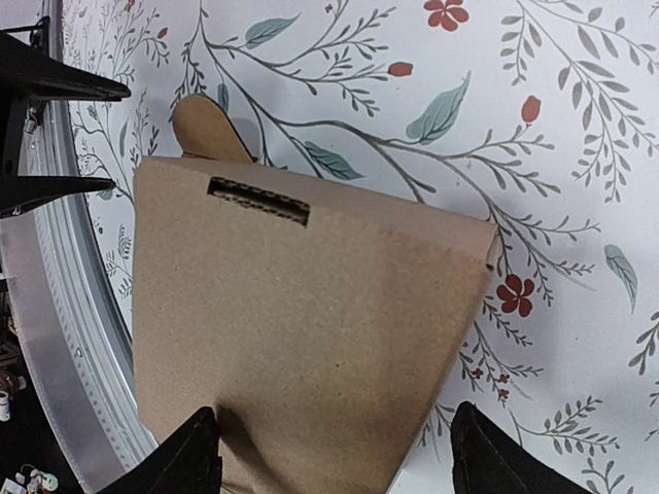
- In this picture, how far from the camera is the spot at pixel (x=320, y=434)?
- About 0.074 metres.
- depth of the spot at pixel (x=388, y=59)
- About 0.119 metres.
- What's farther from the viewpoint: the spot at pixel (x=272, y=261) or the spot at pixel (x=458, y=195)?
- The spot at pixel (x=458, y=195).
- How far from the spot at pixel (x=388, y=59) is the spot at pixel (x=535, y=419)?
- About 0.146 metres.
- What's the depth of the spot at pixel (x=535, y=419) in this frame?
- About 0.104 metres.
